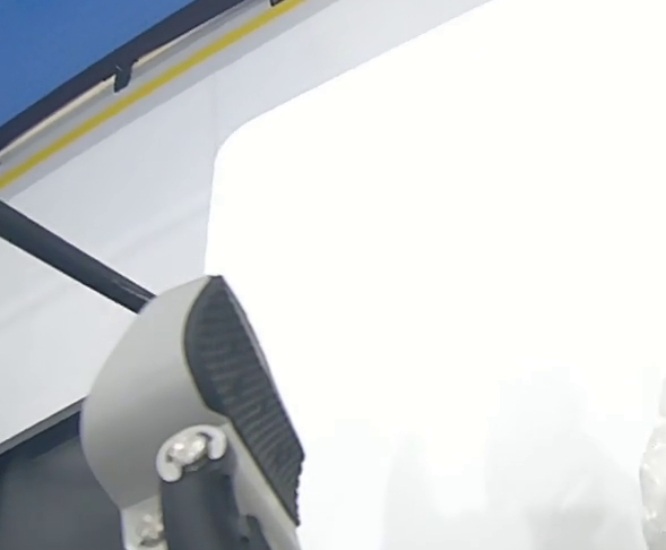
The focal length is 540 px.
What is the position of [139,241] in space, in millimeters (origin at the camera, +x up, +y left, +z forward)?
(91, 521, 1690)

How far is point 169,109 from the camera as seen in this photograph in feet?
6.745

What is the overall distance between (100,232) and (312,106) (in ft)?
5.128

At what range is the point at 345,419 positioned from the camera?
0.829 feet

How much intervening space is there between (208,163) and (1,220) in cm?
126.8

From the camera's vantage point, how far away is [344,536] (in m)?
0.223

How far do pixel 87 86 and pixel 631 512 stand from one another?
2543 millimetres

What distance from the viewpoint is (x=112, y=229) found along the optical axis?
5.913ft

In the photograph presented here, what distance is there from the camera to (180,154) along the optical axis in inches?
72.75

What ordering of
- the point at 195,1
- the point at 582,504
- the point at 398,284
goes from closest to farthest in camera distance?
the point at 582,504 → the point at 398,284 → the point at 195,1

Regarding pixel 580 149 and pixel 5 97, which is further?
pixel 5 97

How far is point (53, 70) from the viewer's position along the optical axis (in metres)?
2.303

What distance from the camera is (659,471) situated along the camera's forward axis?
165 millimetres

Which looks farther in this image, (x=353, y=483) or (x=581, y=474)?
(x=353, y=483)

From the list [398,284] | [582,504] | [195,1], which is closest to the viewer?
[582,504]

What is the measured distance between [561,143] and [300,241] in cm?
16.0

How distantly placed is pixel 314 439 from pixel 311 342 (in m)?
0.052

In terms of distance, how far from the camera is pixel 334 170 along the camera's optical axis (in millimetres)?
354

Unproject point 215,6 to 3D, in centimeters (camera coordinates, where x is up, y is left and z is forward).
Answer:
(98.5, 42.0, 217.4)

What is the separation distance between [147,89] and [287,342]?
2150 mm

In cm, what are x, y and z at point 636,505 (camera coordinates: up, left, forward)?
(-8.1, -10.2, 16.4)

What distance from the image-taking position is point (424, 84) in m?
0.356

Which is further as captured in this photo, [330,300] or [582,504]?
[330,300]
